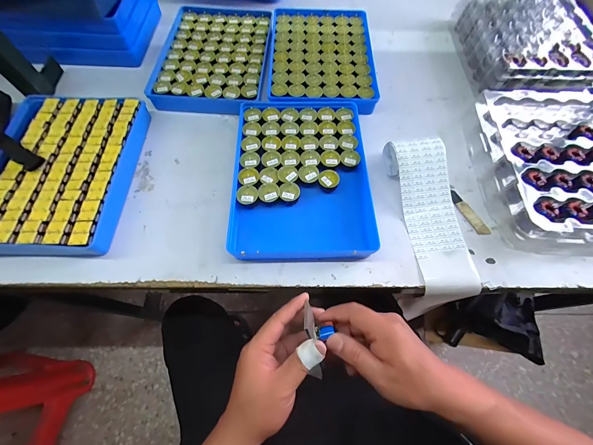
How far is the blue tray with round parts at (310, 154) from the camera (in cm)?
47.6
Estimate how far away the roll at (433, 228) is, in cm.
45.4
